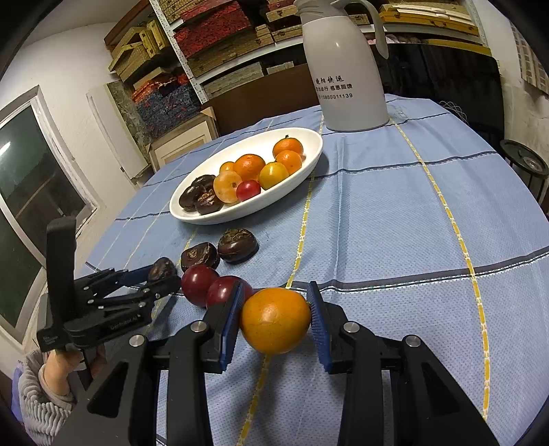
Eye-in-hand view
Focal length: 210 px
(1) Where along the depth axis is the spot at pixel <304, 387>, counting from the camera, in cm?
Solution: 10.9 cm
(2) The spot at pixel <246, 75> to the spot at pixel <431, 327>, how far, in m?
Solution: 1.364 m
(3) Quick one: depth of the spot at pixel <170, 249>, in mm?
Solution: 280 mm
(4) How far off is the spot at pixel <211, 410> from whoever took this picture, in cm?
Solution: 11.1 cm
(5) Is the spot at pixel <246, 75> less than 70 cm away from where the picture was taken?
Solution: No
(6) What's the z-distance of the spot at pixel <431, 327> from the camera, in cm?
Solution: 10.3 cm
